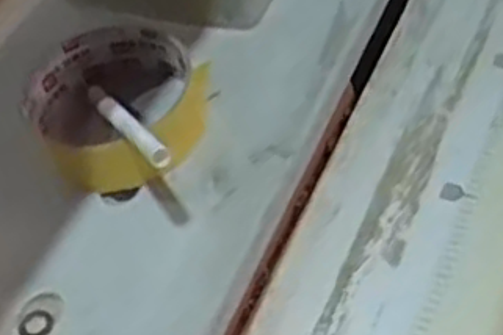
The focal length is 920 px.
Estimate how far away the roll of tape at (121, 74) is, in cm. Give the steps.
Opposite edges: (24, 109), (208, 109)
Physical size ≈ 8.8 cm
Size in pixels = 208 − 24 = 184 px
Depth = focal length × physical size ÷ size in pixels = 920 × 8.8 ÷ 184 = 44.0 cm
